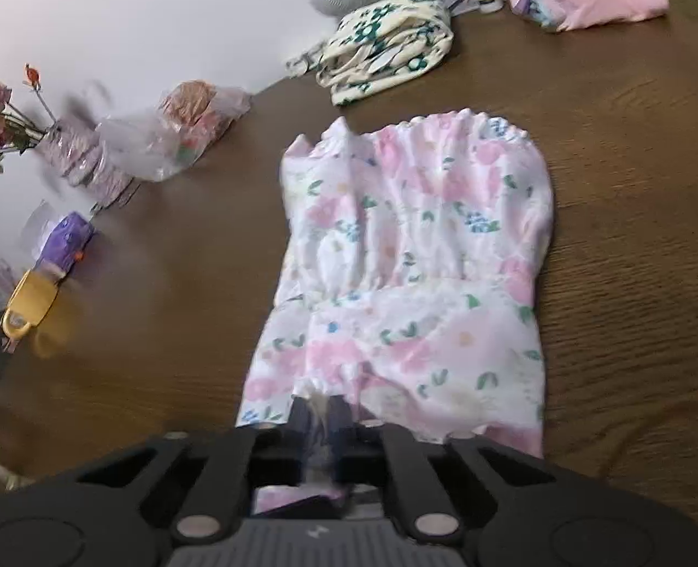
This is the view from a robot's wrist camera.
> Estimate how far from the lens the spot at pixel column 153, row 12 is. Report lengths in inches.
21.2 inches
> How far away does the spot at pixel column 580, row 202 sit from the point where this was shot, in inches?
6.8 inches
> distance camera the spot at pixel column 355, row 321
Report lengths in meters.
0.153 meters
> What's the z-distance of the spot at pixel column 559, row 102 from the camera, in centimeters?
22.2 centimeters
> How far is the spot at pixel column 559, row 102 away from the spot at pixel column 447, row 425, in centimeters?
22.0 centimeters
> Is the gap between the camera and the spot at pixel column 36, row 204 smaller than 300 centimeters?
yes
